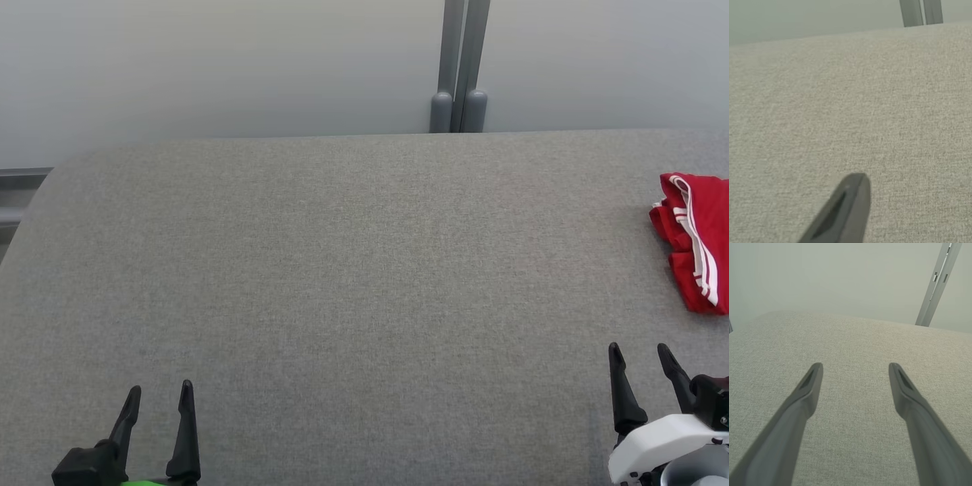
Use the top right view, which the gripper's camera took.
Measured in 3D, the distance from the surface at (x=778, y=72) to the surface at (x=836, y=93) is 86 millimeters.
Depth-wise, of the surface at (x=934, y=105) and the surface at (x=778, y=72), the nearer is the surface at (x=934, y=105).
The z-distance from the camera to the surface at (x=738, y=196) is 266 millimeters.
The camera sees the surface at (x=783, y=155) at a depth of 289 millimeters.
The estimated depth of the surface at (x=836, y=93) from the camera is 344 millimeters.
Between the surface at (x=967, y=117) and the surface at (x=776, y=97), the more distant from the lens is the surface at (x=776, y=97).
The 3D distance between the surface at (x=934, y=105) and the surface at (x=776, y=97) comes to 137 millimeters.
